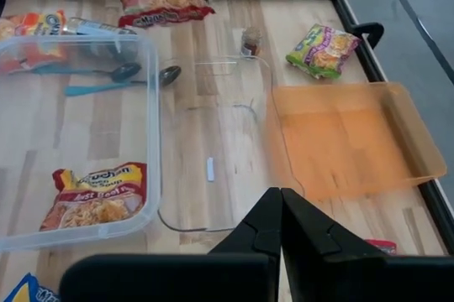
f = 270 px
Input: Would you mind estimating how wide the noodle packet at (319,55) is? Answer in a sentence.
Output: I'd say 99 mm.
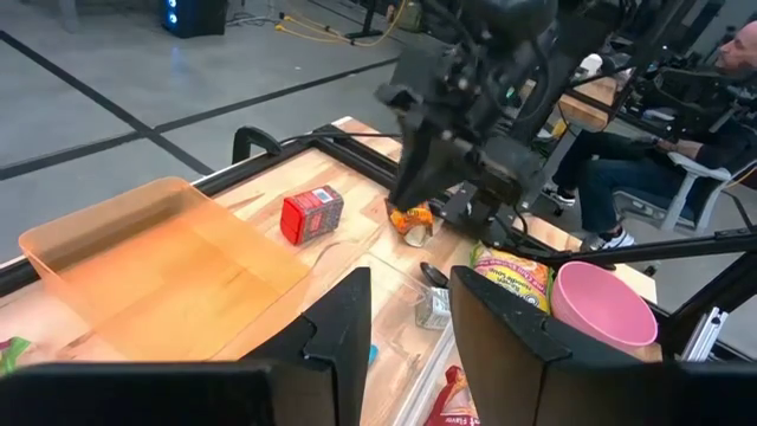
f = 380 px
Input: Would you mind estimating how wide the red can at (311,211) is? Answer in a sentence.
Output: I'd say 99 mm.
